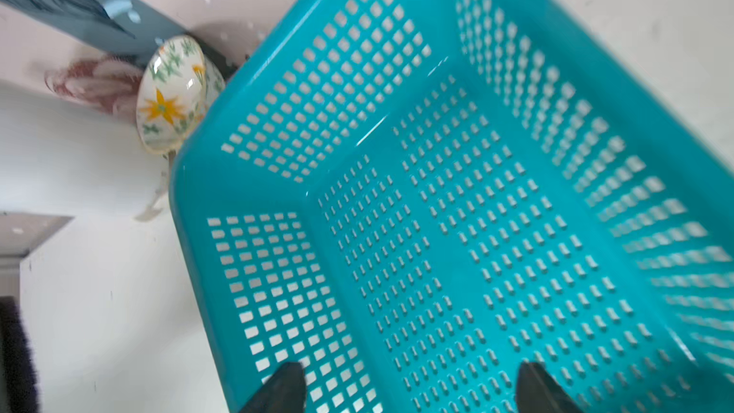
### wrist cam: the flowered bowl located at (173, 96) above or below the jaws' center line, how far
(a) down 2.0 cm
(b) up 2.0 cm
b

### Do you know how far the fingertips are from the basket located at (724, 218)?
(a) 6.7 cm
(b) 23.9 cm
(c) 44.9 cm
(d) 12.7 cm
d

### Please report the left/right offset of the flowered bowl from the gripper.
(a) right 25.4 cm
(b) left 25.4 cm
b

### How far ahead along the tool axis is the flowered bowl from the TCP?
(a) 29.4 cm
(b) 68.6 cm
(c) 44.9 cm
a

